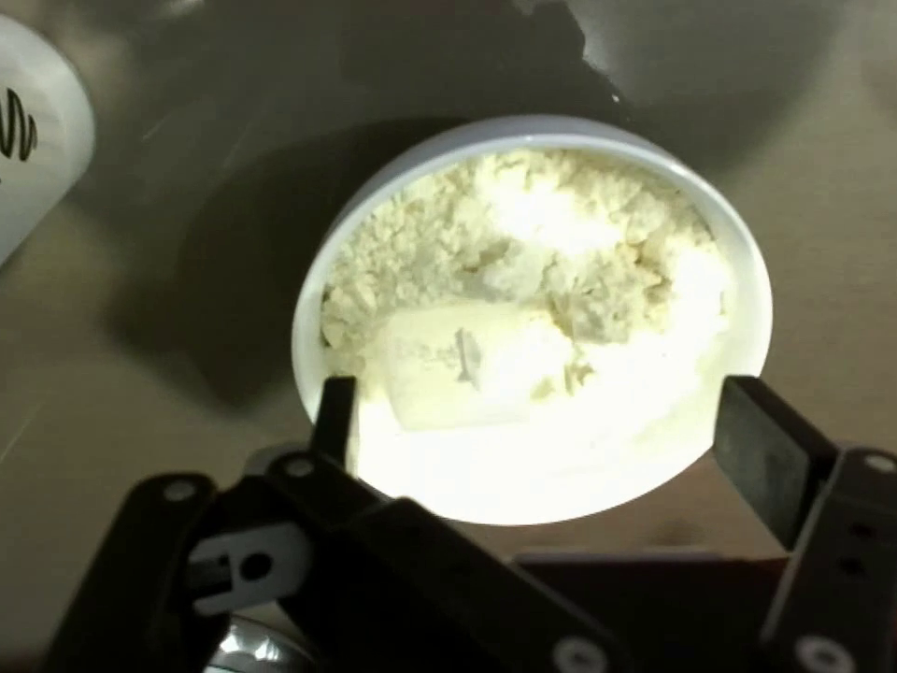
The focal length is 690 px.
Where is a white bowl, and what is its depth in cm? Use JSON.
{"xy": [458, 475], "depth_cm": 26.8}
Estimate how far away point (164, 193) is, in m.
0.275
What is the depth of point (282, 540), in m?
0.112
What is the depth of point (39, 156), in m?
0.215
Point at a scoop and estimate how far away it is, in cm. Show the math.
Location: (474, 356)
Edge pixels: (380, 373), (570, 355)
Size in pixels = sqrt((570 - 380)^2 + (373 - 355)^2) = 191 px
Real size ≈ 6.7 cm
Distance = focal length * real size / size in pixels = 690 * 6.7 / 191 = 24.2 cm
